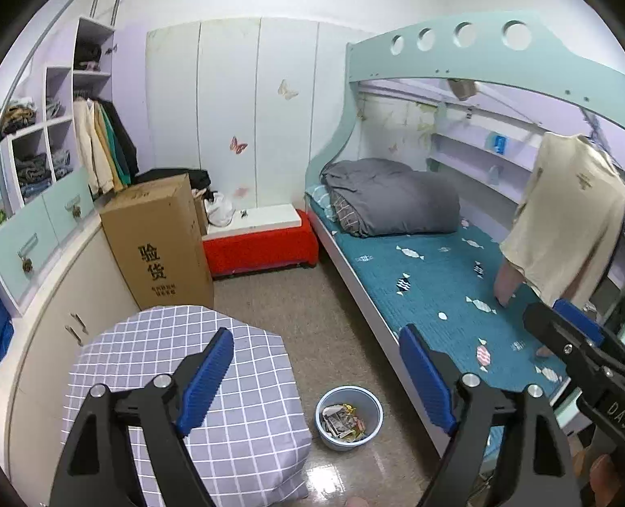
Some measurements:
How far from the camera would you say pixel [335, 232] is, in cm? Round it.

Pixel [335, 232] sits about 148 cm away.

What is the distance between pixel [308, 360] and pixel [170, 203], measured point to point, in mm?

Roughly 1025 mm.

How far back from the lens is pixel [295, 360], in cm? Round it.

Somewhere near 122 cm.

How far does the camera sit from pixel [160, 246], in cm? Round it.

Roughly 105 cm.

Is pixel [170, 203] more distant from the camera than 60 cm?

yep

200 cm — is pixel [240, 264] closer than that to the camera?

yep

